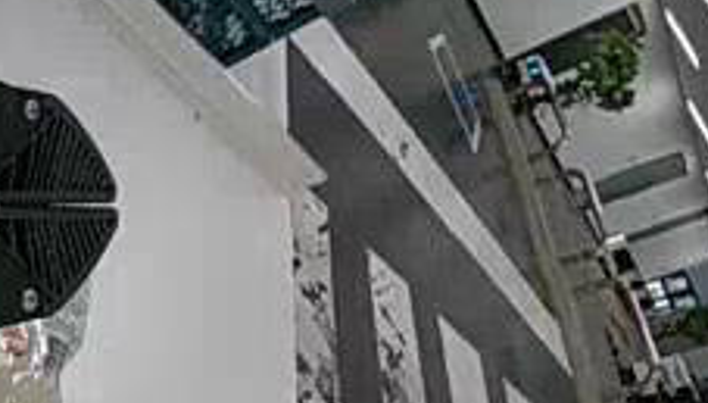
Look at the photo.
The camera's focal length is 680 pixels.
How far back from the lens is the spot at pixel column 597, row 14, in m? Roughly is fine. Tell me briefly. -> The spot at pixel column 597, row 14 sits 9.45 meters from the camera.
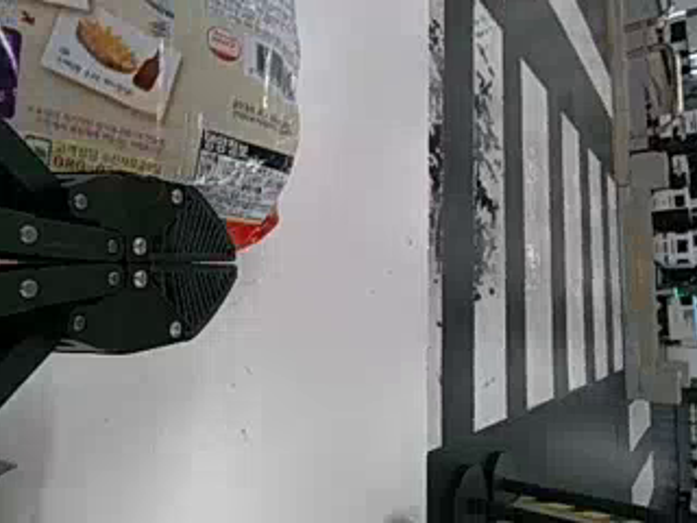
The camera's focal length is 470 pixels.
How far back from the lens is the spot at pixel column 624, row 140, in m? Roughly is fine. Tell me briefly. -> The spot at pixel column 624, row 140 sits 5.60 meters from the camera.
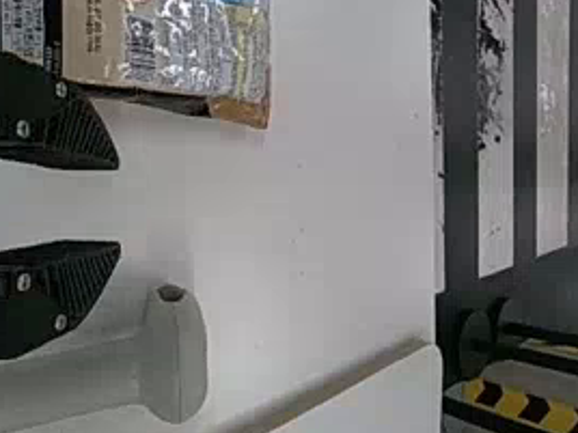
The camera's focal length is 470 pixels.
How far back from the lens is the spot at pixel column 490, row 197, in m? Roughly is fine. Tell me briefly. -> The spot at pixel column 490, row 197 sits 2.37 meters from the camera.
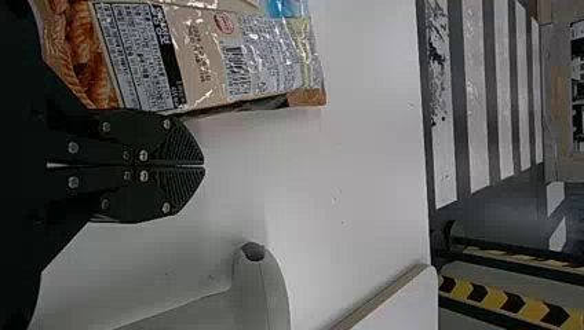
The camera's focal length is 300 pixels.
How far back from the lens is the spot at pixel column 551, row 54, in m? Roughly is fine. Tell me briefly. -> The spot at pixel column 551, row 54 sits 5.18 meters from the camera.
